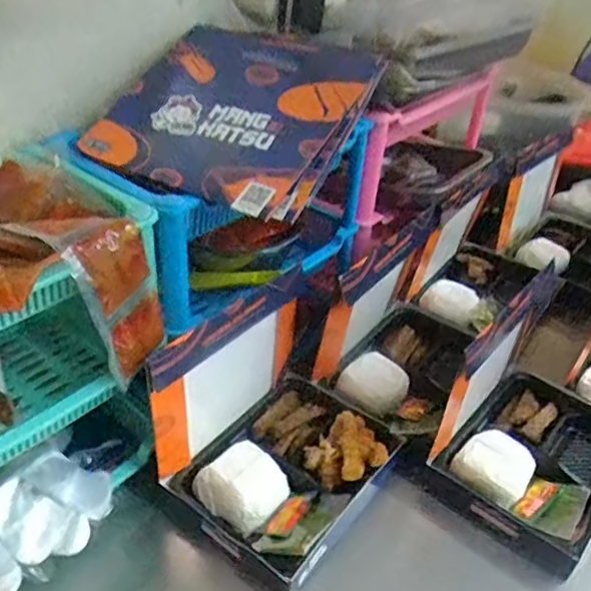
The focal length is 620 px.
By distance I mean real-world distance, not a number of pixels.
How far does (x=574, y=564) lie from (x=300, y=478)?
0.308 metres

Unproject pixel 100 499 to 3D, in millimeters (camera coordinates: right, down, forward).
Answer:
(-190, 199, 610)

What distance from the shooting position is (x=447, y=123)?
0.926 m

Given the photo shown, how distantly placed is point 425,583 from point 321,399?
0.237 m

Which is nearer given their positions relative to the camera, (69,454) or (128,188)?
(128,188)

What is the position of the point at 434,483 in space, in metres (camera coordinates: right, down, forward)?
(0.153, 0.207, 0.687)

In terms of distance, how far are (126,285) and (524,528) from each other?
0.497 metres

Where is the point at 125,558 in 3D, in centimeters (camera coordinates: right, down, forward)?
(-18.8, 29.1, 69.2)

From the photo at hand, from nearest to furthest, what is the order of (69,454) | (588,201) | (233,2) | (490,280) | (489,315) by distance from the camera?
(69,454), (233,2), (489,315), (490,280), (588,201)

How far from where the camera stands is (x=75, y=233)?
1.537 ft

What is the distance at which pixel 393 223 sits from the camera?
0.802m

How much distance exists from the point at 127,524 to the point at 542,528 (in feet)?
1.482

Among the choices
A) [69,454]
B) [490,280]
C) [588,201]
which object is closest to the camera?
[69,454]

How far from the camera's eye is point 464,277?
0.982 m

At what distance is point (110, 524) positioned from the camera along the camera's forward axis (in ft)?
2.238

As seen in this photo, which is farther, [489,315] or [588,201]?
[588,201]

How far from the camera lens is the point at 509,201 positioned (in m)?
1.019

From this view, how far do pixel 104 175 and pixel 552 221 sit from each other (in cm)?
87.5

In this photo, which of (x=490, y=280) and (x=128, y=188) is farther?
(x=490, y=280)

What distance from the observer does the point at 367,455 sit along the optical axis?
67.5 centimetres

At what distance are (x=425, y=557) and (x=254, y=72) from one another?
21.91 inches

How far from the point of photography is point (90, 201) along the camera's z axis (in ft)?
1.738

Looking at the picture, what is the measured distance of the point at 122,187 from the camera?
0.543 meters
